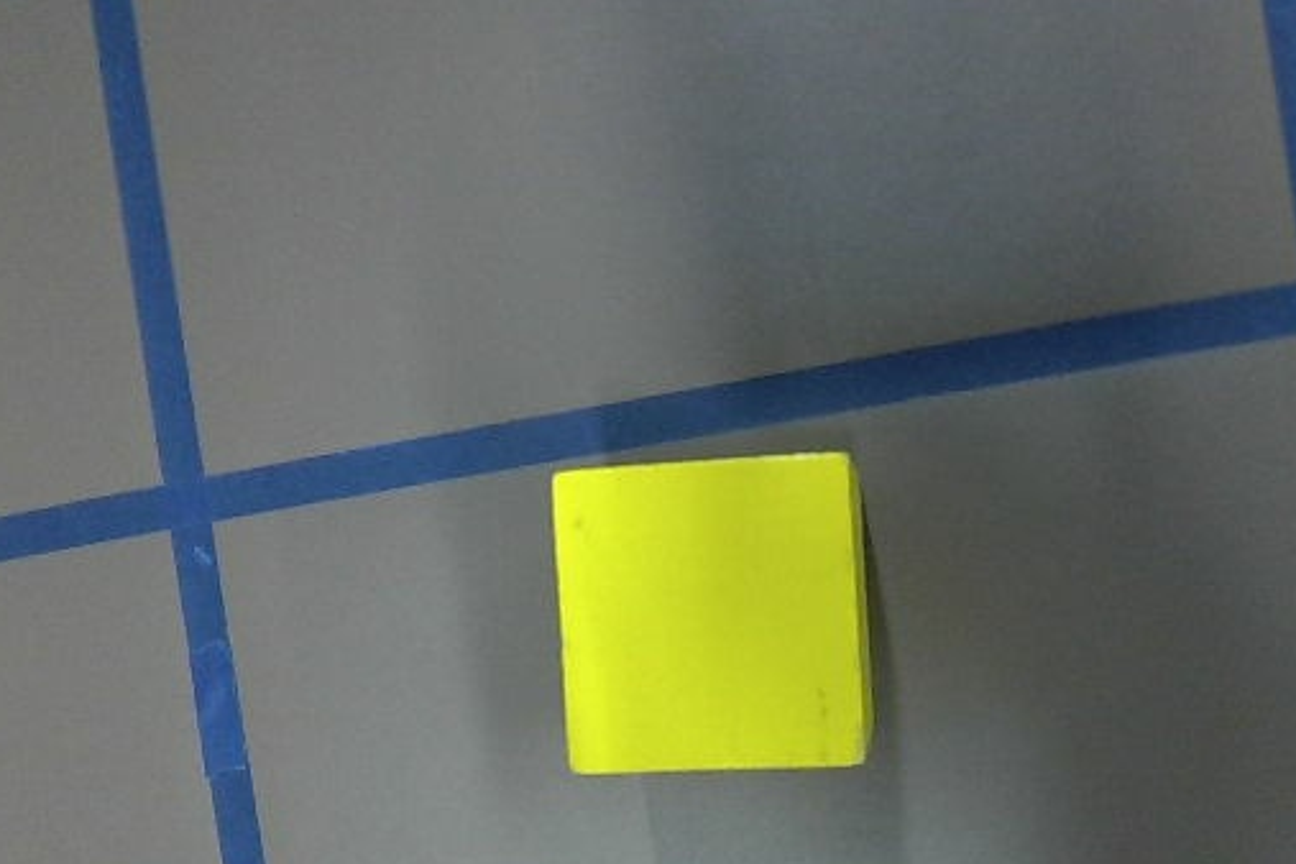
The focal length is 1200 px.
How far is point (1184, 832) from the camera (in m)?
0.246
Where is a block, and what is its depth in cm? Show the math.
Location: (711, 599)
Endpoints: (704, 461), (721, 768)
Span in pixels = √((721 − 704)² + (768 − 461)²) = 307 px
True span ≈ 5.2 cm
Distance from the camera = focal length × true span / span in pixels = 1200 × 5.2 / 307 = 20.3 cm
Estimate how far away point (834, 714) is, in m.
0.201
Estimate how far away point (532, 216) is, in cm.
25.7
